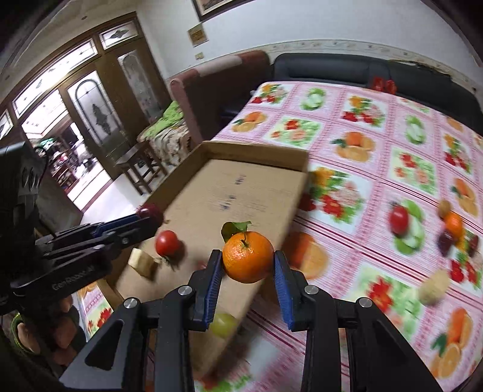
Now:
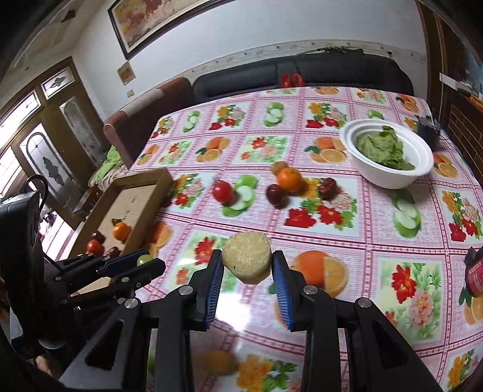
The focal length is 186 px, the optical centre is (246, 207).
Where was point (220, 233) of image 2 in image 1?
[398, 276]
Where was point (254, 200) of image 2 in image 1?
[424, 238]
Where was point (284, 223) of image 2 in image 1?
[449, 276]
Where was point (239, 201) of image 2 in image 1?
[409, 235]
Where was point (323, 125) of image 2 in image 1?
[456, 164]
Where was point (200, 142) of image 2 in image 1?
[332, 129]
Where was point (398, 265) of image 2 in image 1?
out of view
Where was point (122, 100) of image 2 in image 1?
[189, 61]
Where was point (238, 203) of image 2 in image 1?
[408, 238]
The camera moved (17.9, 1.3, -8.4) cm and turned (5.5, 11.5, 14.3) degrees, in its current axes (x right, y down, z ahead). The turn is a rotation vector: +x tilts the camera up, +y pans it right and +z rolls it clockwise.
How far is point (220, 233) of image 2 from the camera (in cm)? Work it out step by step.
Same point in image 1: (398, 276)
Lens distortion: too large to triangulate
Depth ≈ 24.7 cm
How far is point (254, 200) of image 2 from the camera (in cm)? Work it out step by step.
Same point in image 1: (424, 238)
Lens distortion: too large to triangulate
Depth ≈ 27.1 cm
